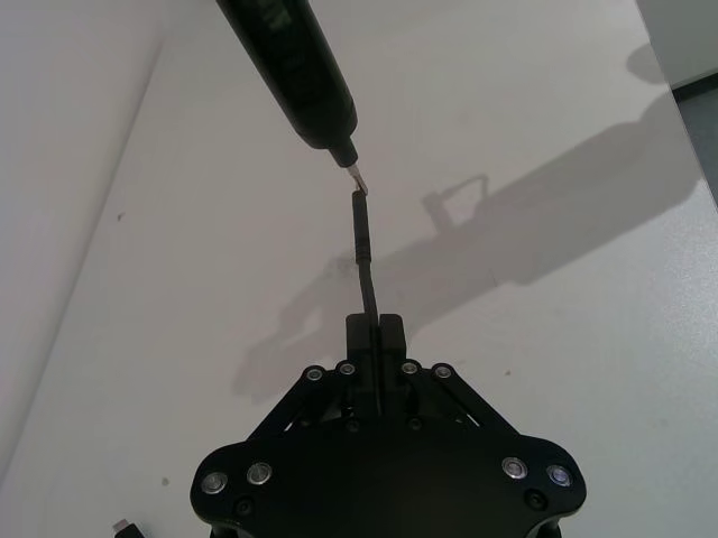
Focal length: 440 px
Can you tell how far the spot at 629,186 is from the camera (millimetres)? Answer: Close to 255 millimetres.
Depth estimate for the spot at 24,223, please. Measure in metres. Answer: I'd say 0.494 metres.
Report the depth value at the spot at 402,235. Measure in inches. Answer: 11.9 inches, roughly.
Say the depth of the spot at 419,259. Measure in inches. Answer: It's roughly 11.3 inches from the lens.
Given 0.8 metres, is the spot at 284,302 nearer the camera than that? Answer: yes
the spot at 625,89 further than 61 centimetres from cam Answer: no
